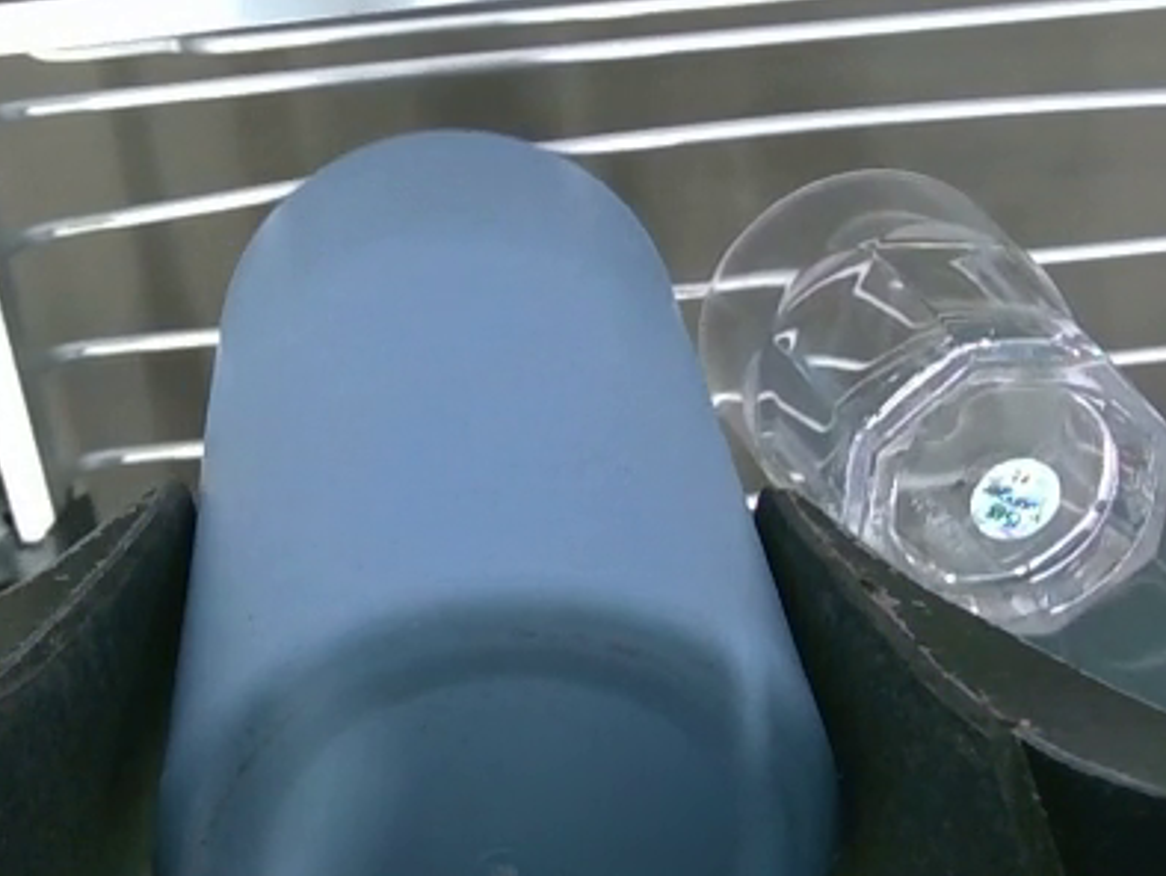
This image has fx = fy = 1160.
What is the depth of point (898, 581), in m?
0.11
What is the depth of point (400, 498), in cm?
11.3
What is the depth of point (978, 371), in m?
0.16
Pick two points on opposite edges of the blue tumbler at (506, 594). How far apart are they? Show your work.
Physical size ≈ 5.8 cm
Endpoints: (190, 594), (773, 594)
Apparent size = 773 - 190 = 583 px
